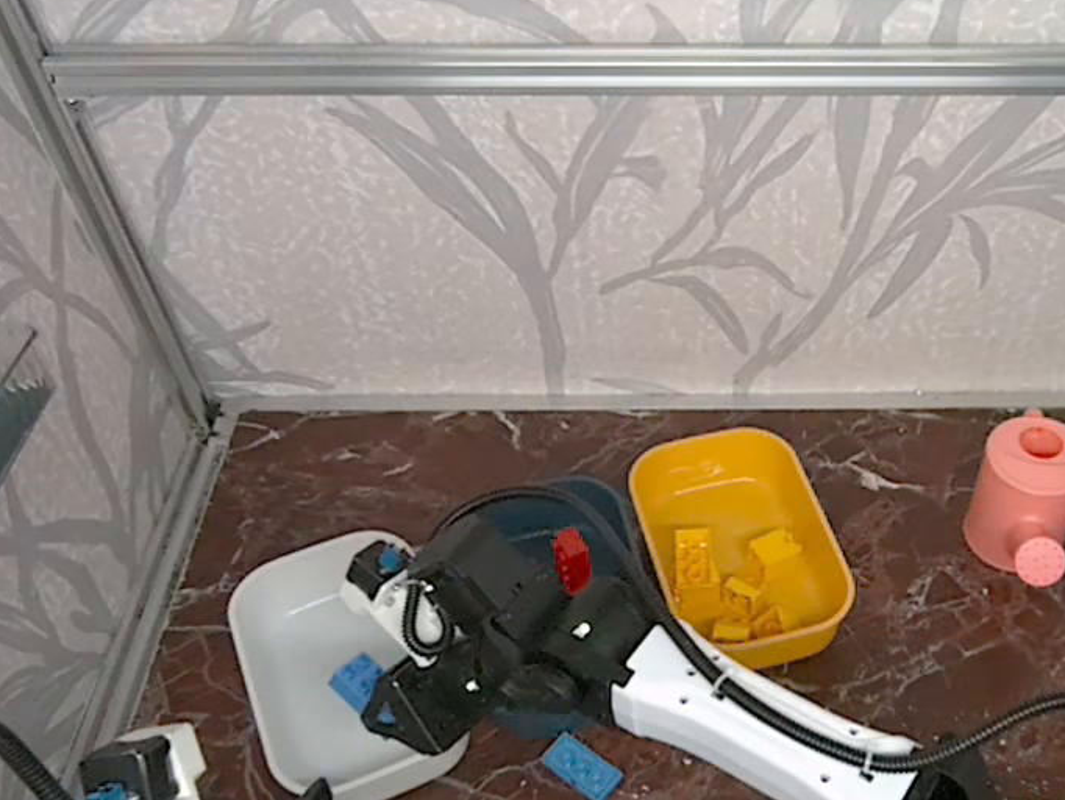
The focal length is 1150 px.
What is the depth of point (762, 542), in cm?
108.5
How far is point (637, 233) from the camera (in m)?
1.117
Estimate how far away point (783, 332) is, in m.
1.212
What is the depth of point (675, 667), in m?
0.680
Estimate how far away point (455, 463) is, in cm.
118.9
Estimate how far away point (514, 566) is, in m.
0.731
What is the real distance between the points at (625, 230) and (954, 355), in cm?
38.4
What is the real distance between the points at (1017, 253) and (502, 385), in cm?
55.9
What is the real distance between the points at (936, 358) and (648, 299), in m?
0.318
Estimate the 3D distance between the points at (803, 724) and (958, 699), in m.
0.393
